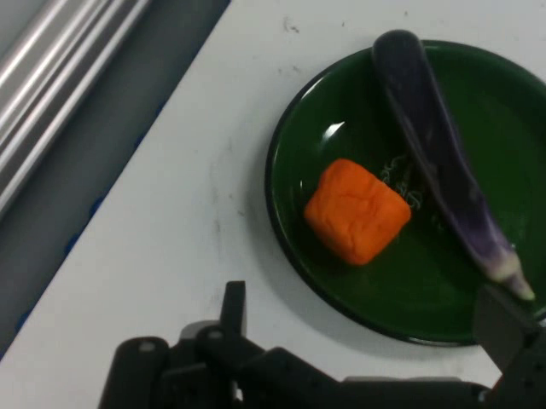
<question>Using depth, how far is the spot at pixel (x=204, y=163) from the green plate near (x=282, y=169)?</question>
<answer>Around 7.0 cm</answer>
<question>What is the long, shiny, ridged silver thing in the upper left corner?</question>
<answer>A ridged metal strip or rail</answer>
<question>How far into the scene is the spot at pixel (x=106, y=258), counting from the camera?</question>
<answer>Around 37.7 cm</answer>
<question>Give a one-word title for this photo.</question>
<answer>Plate</answer>
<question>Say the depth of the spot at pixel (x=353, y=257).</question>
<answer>Around 32.9 cm</answer>
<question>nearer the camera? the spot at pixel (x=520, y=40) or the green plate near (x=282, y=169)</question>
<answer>The green plate near (x=282, y=169)</answer>
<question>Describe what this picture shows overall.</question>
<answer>A dark green plate sits on a white surface, holding a long purple eggplant and a soft-looking orange block. Black gripper parts show along the bottom edge. At the upper left, beyond the edge of the white surface, there is a shiny ridged metal strip and a dark grey area.</answer>
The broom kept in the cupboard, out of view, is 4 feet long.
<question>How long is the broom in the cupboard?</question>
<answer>The broom in the cupboard is 4 feet long.</answer>
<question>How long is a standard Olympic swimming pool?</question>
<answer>50 metres</answer>
